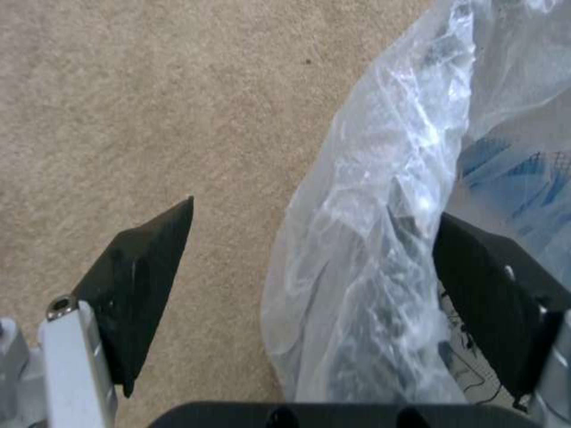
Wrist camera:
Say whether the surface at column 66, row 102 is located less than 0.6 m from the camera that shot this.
Yes

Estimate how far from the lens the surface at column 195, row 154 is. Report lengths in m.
0.328 m

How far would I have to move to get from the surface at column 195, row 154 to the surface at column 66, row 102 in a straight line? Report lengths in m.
0.150 m

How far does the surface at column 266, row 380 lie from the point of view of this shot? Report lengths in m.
0.287 m

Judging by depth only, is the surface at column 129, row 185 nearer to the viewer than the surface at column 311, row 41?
Yes

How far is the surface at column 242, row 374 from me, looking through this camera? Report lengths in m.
0.286 m

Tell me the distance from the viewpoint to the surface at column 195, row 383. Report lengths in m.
0.280 m

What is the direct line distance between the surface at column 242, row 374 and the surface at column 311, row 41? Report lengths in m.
0.320 m

